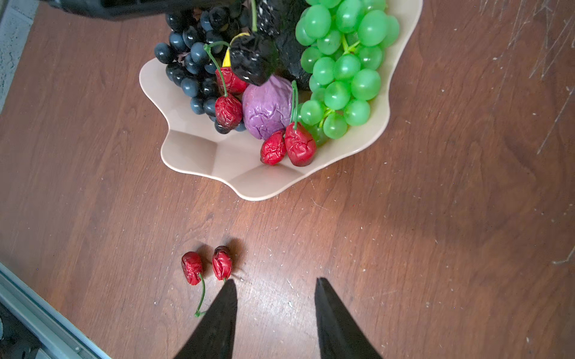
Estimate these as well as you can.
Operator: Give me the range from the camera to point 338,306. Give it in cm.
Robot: 7.4 cm
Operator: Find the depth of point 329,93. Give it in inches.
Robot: 5.7 in
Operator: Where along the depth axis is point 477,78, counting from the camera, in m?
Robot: 0.184 m
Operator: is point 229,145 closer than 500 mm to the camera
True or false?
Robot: true
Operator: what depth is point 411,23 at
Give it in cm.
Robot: 14.4 cm
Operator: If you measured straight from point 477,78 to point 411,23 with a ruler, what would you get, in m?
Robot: 0.098 m
